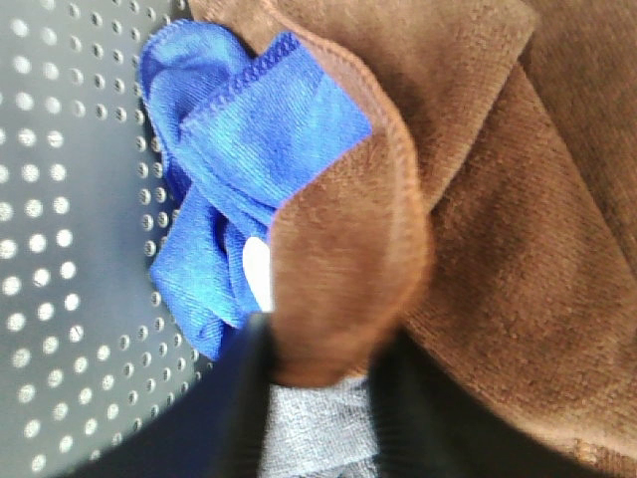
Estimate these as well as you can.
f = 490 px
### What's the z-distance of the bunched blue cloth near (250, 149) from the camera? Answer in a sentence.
The camera sees the bunched blue cloth near (250, 149) at a depth of 16.5 centimetres.

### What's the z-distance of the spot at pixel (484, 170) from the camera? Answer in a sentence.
The camera sees the spot at pixel (484, 170) at a depth of 12.8 centimetres.

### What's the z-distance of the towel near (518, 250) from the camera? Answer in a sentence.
The camera sees the towel near (518, 250) at a depth of 12.2 centimetres.

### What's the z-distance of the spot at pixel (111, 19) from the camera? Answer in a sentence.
The camera sees the spot at pixel (111, 19) at a depth of 17.4 centimetres.

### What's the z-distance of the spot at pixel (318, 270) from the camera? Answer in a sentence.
The camera sees the spot at pixel (318, 270) at a depth of 10.2 centimetres.

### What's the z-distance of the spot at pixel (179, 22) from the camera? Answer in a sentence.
The camera sees the spot at pixel (179, 22) at a depth of 18.9 centimetres.

